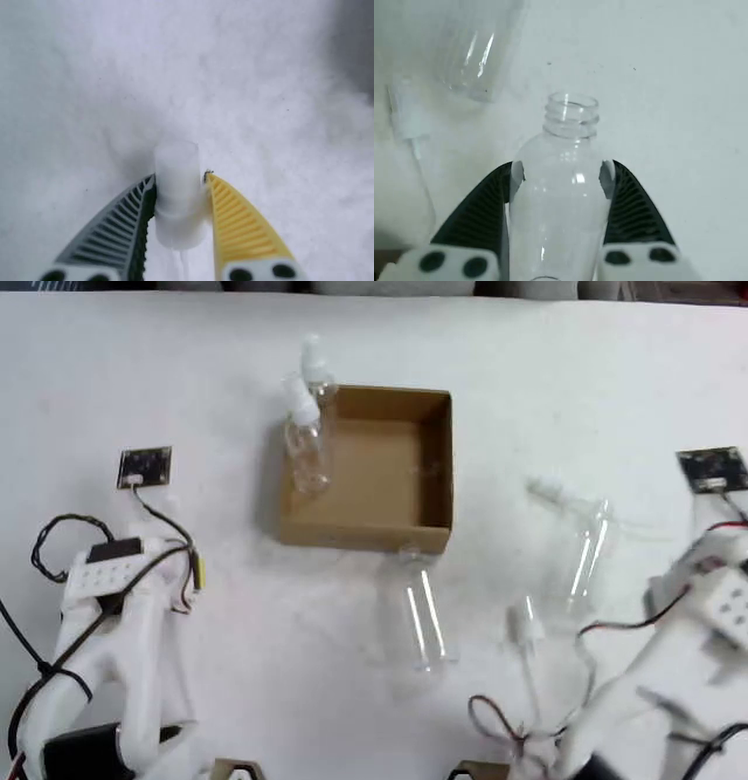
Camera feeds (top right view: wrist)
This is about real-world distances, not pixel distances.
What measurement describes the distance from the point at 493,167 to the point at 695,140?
0.18 meters

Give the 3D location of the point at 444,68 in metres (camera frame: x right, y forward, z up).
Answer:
(-0.089, 0.193, 0.052)

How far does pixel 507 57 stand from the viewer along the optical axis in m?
0.20

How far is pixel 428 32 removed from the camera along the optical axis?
7.24 inches

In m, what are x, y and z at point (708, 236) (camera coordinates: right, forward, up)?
(0.145, 0.268, -0.097)

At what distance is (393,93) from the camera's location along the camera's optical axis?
192 mm

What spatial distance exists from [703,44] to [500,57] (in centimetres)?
16.2

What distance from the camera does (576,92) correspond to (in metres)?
0.21

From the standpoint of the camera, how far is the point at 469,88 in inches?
7.86

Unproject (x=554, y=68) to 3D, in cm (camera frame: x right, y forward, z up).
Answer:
(-0.9, 20.7, 5.7)

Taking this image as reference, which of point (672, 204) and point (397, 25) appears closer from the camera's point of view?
point (397, 25)

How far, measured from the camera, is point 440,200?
8.55 inches

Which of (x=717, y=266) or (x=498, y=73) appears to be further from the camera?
(x=717, y=266)

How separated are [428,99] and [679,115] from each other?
205mm

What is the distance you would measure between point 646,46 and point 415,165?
0.21 metres

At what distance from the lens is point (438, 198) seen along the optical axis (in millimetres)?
217

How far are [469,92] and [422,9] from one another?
0.06 meters

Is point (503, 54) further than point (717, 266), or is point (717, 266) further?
point (717, 266)

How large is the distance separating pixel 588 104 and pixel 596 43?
4.8 cm

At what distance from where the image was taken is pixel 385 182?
20.7 centimetres

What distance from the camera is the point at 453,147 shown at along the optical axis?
8.22 inches
